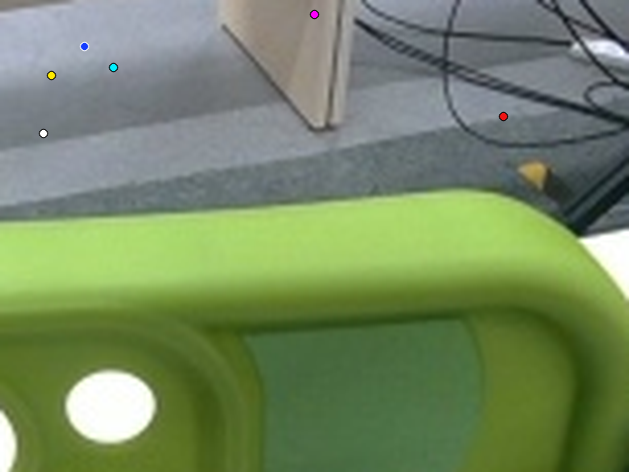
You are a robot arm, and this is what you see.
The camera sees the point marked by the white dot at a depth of 1.75 m.
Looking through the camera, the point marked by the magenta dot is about 1.72 m away.
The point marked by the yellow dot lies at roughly 1.95 m from the camera.
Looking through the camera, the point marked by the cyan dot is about 2.01 m away.
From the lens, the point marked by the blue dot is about 2.08 m away.
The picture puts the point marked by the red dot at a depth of 1.86 m.
